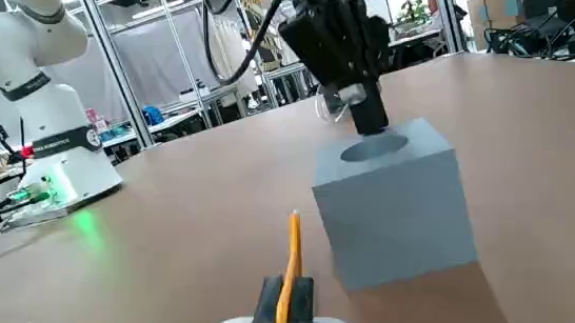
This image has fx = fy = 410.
[request] What's the actual width across the block?
[reply] 8.7 centimetres
[request] camera to the block distance pls
[reply] 24.8 centimetres
